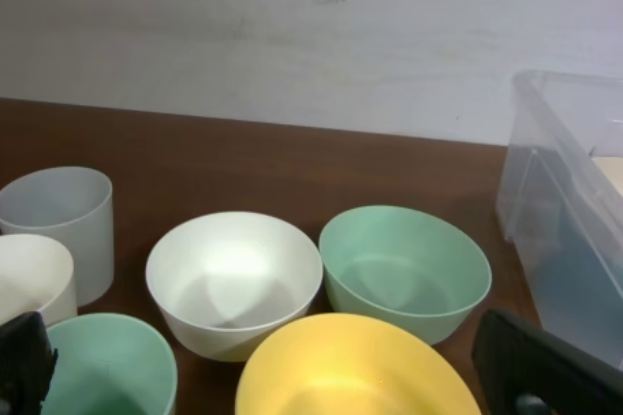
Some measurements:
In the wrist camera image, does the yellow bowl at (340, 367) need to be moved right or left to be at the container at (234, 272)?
left
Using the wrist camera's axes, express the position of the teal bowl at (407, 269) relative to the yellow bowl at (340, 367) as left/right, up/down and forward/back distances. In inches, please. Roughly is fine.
right by 3 inches, up by 2 inches and forward by 4 inches
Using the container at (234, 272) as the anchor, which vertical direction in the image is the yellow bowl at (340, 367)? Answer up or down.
down
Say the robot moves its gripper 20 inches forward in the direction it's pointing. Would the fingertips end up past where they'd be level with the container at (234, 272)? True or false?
true
